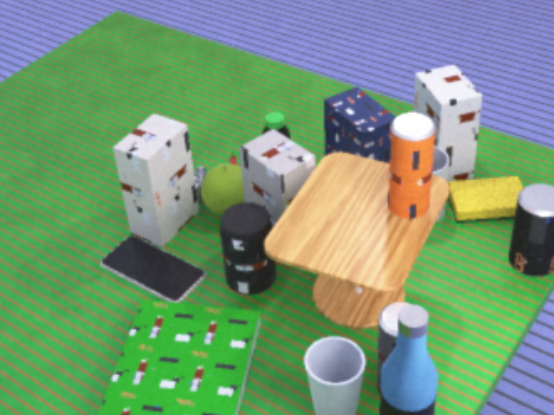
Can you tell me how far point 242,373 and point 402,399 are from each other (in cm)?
24.4

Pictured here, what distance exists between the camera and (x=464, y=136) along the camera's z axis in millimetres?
1323

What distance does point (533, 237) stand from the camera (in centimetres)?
117.0

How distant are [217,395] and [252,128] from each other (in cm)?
59.2

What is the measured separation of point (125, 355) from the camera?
3.666 ft

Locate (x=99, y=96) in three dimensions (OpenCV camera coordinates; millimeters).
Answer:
(-343, -214, 1629)

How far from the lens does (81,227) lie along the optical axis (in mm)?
1346

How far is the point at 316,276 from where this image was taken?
124.2cm

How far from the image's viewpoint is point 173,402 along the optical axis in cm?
105.9

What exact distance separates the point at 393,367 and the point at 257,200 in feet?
1.315

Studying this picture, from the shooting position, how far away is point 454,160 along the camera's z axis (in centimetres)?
134.8

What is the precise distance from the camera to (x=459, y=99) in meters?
1.273

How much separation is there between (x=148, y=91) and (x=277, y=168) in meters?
0.558

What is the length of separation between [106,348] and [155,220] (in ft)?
0.683

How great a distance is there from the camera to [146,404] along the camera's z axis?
3.475ft

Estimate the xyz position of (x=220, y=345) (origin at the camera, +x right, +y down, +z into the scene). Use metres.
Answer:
(-0.074, 0.179, 1.123)

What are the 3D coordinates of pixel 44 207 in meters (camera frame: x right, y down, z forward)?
(-0.382, 0.000, 1.387)
